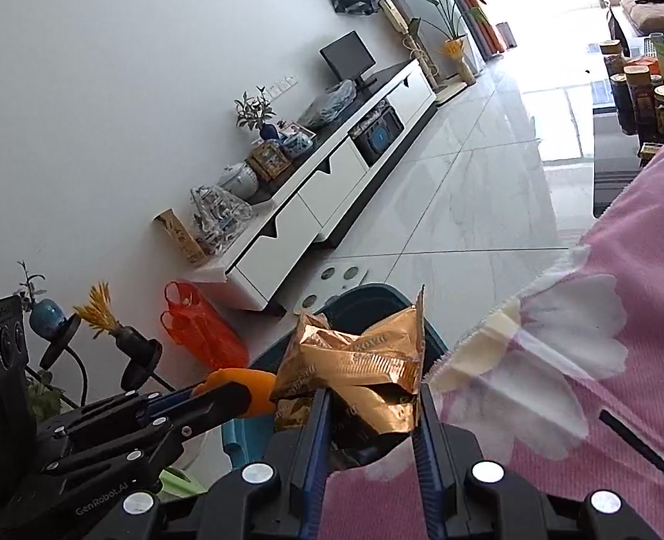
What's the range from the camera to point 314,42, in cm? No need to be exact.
231 centimeters
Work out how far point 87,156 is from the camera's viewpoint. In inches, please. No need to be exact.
57 inches
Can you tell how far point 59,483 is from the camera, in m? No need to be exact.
0.11 meters
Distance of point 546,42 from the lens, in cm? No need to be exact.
274 centimeters
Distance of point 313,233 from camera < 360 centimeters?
yes
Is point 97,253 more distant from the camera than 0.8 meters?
yes
